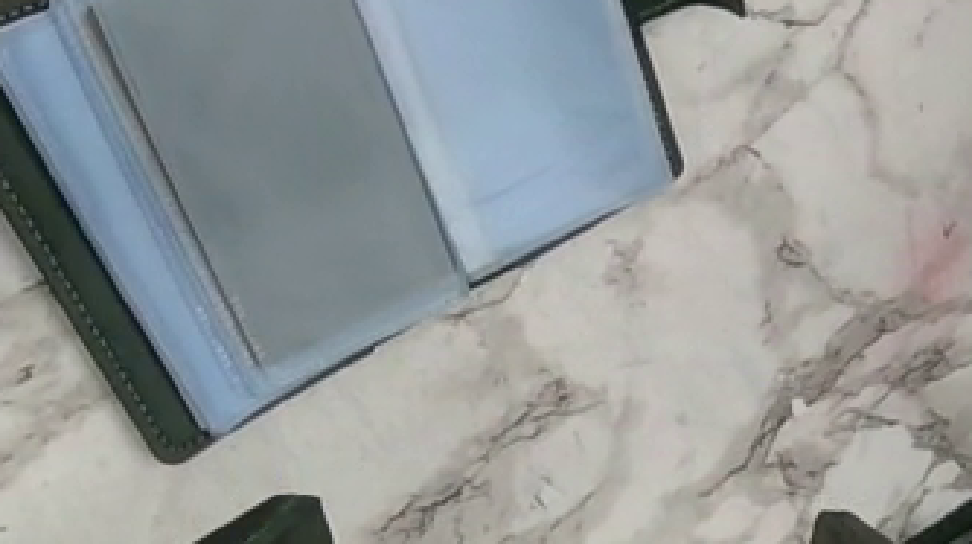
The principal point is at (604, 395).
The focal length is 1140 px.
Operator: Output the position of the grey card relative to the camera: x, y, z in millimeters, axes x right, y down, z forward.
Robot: (-78, -76, 242)
